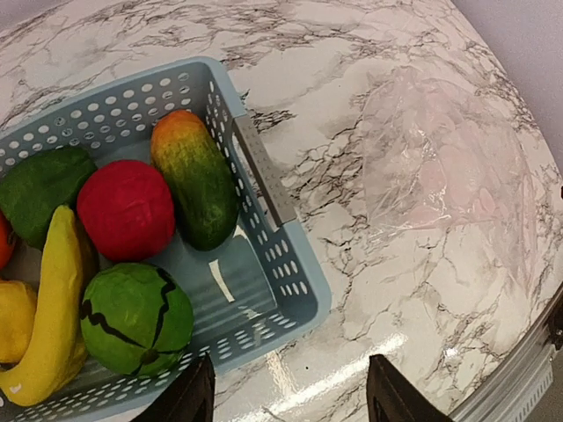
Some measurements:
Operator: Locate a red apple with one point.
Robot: (126, 209)
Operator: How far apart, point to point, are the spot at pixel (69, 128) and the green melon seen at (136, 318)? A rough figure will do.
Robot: 16 centimeters
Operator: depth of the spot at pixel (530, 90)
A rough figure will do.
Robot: 46 centimeters
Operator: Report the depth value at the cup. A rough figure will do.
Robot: No cup in view
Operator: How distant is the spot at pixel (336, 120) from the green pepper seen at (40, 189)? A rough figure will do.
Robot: 29 centimeters
